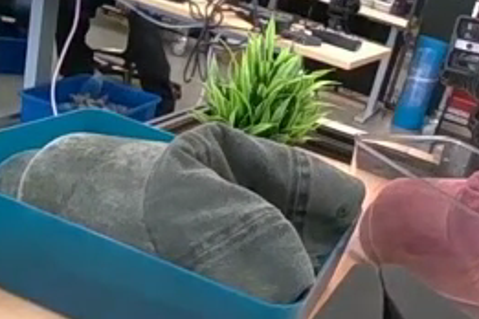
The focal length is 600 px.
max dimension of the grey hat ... 0.200 m
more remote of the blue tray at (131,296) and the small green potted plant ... The small green potted plant
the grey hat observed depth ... 0.353 m
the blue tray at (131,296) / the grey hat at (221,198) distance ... 0.076 m
